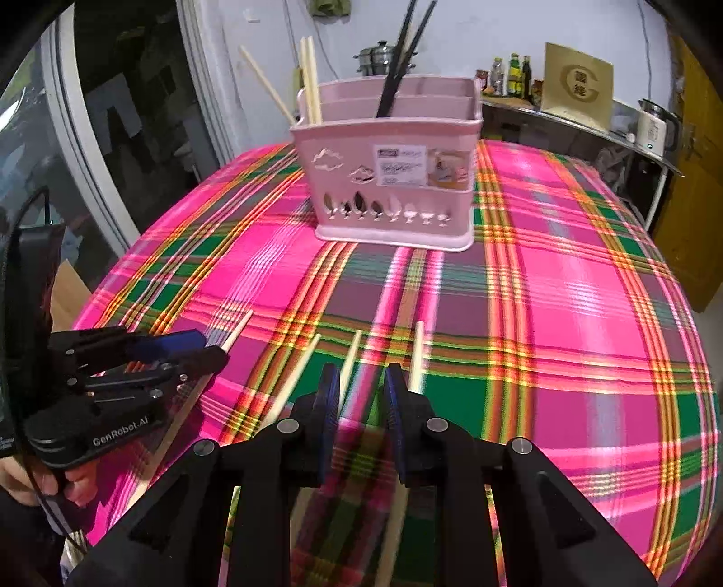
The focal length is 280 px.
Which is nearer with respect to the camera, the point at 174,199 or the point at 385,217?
the point at 385,217

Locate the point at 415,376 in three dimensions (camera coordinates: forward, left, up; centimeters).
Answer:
(15.2, -3.1, -4.2)

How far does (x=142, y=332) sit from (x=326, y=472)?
9.71 inches

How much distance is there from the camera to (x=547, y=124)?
0.908 metres

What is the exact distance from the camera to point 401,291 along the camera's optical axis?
0.198 meters

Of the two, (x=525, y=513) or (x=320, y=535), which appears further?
(x=320, y=535)

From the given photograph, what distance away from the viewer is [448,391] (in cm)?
14.4

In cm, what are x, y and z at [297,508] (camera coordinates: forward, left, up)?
(11.0, 3.2, -10.4)

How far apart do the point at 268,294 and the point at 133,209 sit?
2.931 m

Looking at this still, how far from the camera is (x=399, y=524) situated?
0.099m

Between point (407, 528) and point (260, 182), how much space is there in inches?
18.21

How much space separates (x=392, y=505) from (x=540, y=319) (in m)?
0.149

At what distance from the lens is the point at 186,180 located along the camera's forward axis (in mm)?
2298

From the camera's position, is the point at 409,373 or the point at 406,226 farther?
the point at 406,226

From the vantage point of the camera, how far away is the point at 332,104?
0.644 ft

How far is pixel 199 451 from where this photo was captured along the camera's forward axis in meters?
0.061

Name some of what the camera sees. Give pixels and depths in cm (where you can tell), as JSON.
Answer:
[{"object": "plaid-covered table", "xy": [565, 294], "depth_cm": 17.3}, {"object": "kettle", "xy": [653, 129]}]

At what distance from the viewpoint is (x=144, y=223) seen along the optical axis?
6.939ft
